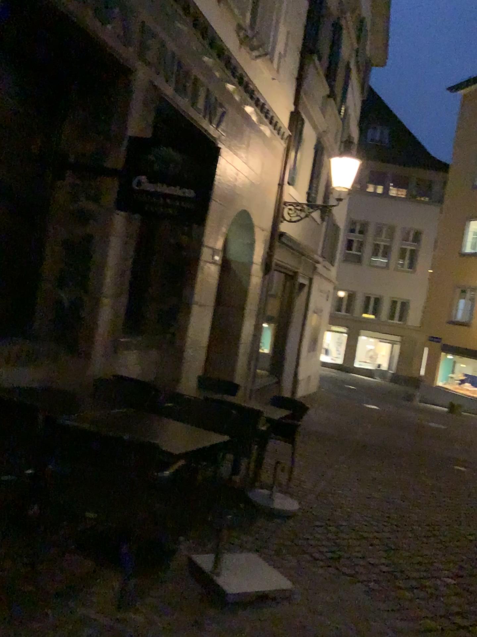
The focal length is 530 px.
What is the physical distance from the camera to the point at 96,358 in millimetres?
4453

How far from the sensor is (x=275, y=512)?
163 inches

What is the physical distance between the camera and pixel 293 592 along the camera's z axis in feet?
9.38

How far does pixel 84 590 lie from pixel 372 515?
110 inches

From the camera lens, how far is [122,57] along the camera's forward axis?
4.07 metres

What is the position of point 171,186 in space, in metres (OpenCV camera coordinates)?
(-0.51, -0.96, 4.05)

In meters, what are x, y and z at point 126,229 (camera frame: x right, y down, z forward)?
(-0.98, -0.73, 4.66)

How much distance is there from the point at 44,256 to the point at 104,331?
2.61 ft

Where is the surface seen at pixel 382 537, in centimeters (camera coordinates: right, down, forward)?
(109, 170, 397)

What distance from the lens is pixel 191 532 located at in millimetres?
3445

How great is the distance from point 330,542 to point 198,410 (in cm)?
137

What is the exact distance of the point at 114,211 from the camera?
4.46 metres

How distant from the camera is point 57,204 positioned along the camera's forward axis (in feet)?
14.5

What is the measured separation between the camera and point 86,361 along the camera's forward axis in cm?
439

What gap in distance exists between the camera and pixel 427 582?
3.28 m

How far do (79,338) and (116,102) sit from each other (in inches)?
78.2
